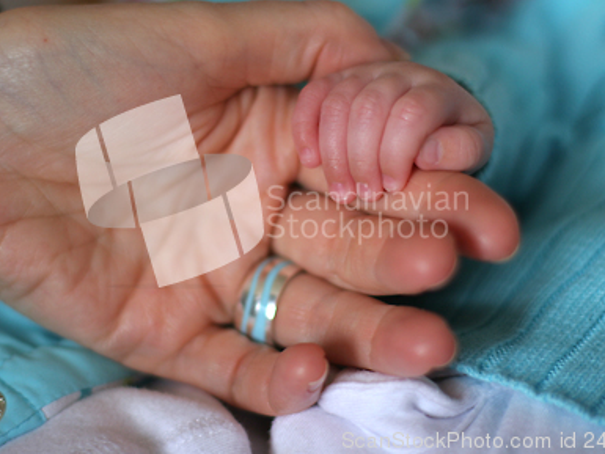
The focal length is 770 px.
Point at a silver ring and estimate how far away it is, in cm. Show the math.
Location: (263, 299)
Edge pixels: (249, 336), (278, 258)
Apparent size = √((278 - 249)² + (336 - 258)²) = 83 px
Physical size ≈ 2.0 cm
Distance from the camera = focal length · physical size / apparent size = 770 · 2.0 / 83 = 18.6 cm
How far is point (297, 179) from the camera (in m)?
0.20
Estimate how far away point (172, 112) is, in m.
0.18
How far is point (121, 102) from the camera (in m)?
0.18
